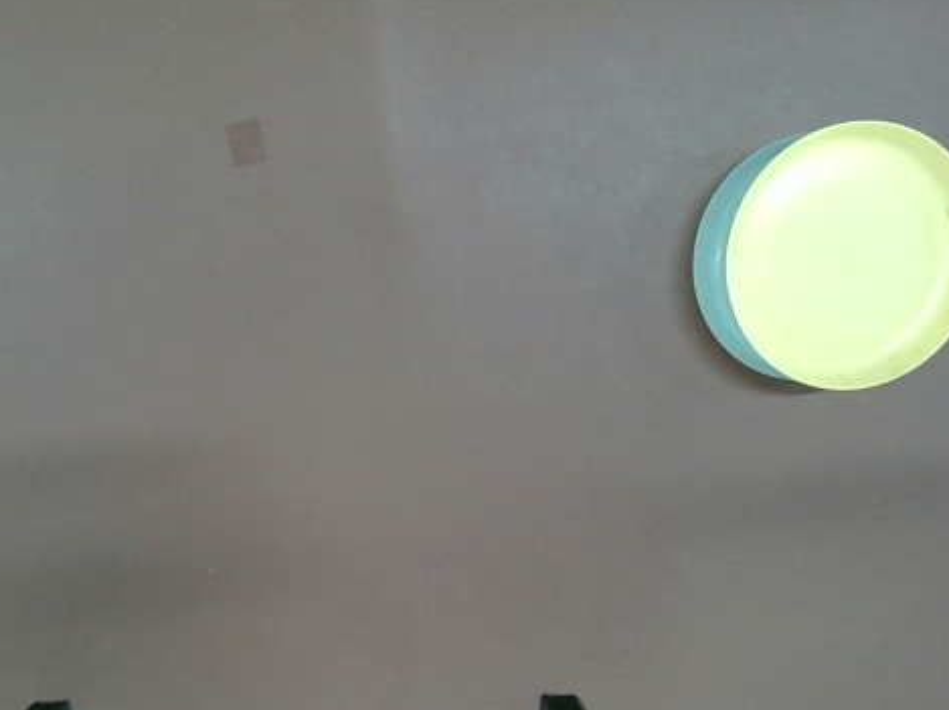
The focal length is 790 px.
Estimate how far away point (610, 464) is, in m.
0.597
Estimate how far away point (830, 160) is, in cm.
54.4
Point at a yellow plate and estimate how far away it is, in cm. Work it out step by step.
Position in the image: (854, 243)
Endpoints: (767, 166), (943, 342)
Span in the image = sqrt((943 - 767)**2 + (342 - 166)**2) = 249 px
True span ~ 18.4 cm
Depth = focal length * true span / span in the image = 790 * 18.4 / 249 = 58.4 cm
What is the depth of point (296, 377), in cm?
57.9
